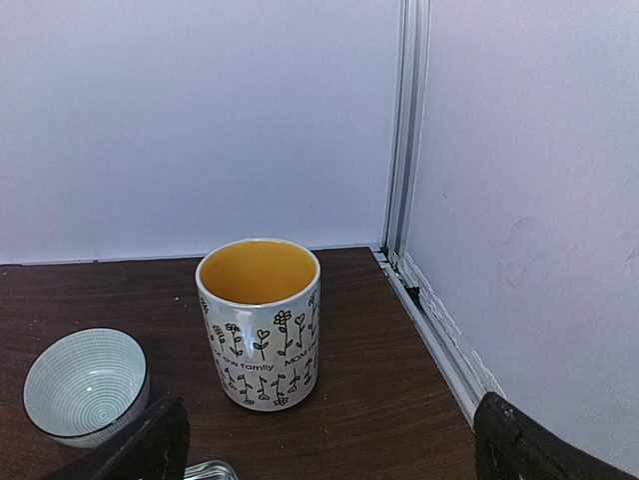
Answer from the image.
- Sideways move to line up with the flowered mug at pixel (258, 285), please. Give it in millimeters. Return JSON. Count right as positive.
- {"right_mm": -57}
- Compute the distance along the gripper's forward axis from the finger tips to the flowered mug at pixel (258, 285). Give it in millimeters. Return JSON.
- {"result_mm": 173}
